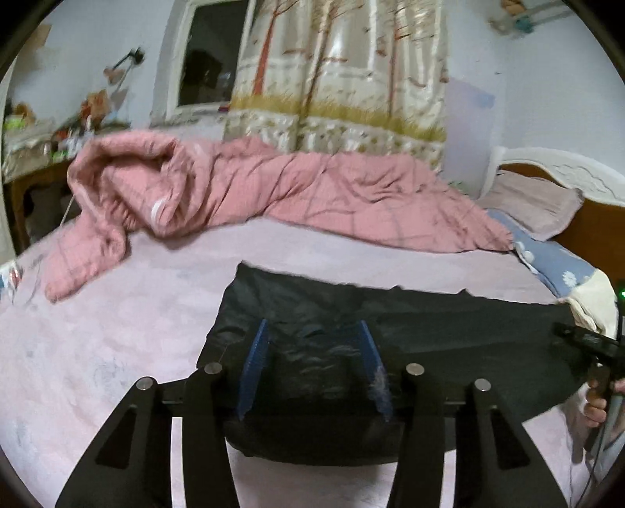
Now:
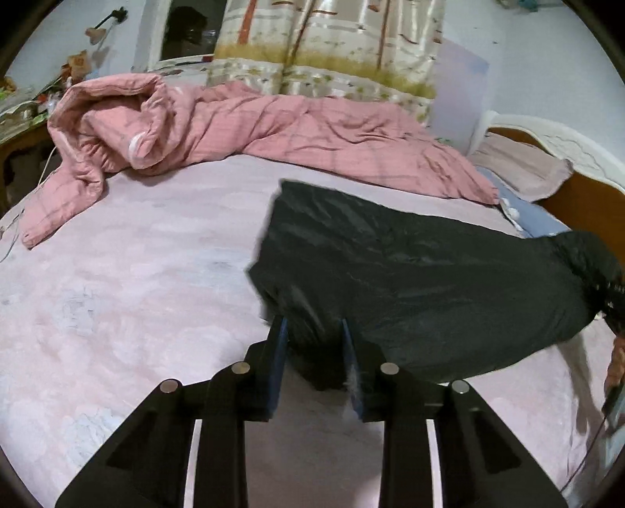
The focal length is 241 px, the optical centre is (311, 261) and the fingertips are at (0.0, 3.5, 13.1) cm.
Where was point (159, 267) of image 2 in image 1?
[186, 345]
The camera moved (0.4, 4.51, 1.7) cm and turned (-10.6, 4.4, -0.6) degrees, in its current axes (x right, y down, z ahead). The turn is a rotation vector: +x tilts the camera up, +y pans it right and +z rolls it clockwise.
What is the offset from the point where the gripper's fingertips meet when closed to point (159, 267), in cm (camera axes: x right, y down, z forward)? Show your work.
In image 1: (186, 345)
Lens distortion: too large to triangulate
Estimated depth ≈ 22.8 cm
Right of the camera ≈ -16.7 cm
Down from the camera ≈ 0.7 cm
Offset = (right, down, depth) - fingertips = (-16.7, 0.7, 22.8) - (0.0, 3.5, 13.1) = (-16.7, -2.8, 9.7) cm
Between the fingers? no
